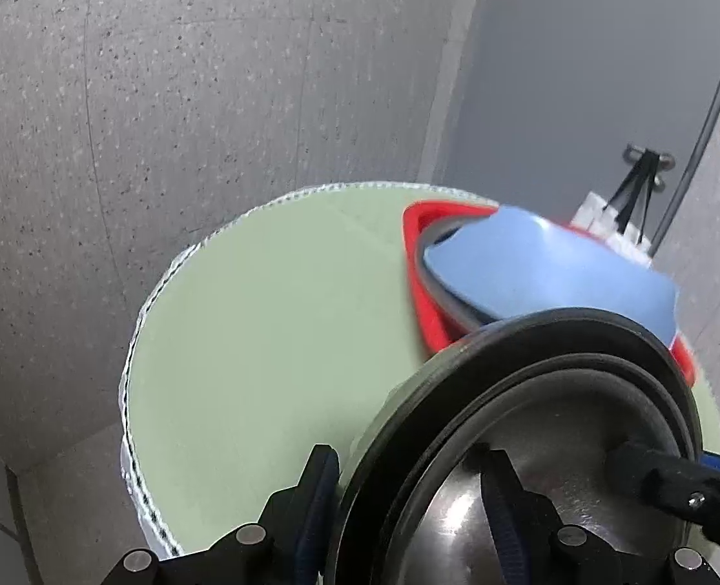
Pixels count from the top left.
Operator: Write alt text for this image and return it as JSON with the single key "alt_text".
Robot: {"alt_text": "Wrist-camera view of a black gripper at a dark round dish over a round pale green tabletop, with a red container and a light blue object beyond it."}
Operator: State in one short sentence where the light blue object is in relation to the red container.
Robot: The light blue object is in the red container, sticking out over its rim.
Operator: what is distance between the point @ (601, 35) and the spot at pixel (466, 503)
Robot: around 1155 mm
Operator: So how far is the spot at pixel (328, 47) from the spot at pixel (662, 81)?
Robot: around 799 mm
Operator: Can you tell how much farther the camera is from the spot at pixel (562, 203) than from the spot at pixel (662, 81)?
Robot: around 360 mm
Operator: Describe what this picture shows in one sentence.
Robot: Black gripper fingers are at a dark, shiny round dish above a round pale green surface with a lacy white edge, where a red container with a blue item also sits.
